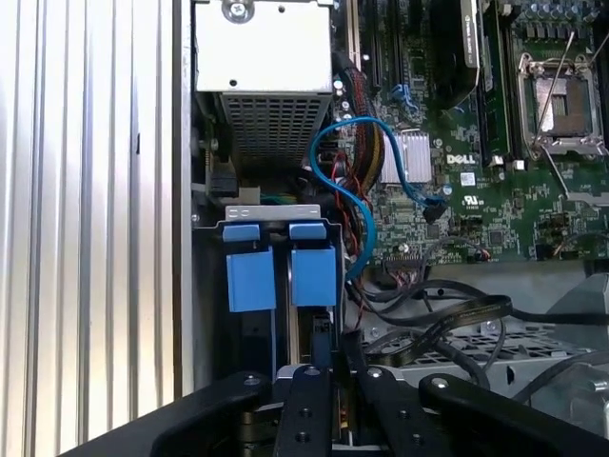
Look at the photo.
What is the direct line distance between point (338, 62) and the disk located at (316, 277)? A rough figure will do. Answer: 166 millimetres
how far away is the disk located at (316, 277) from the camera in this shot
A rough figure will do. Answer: 173 millimetres
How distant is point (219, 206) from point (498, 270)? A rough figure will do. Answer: 265 millimetres
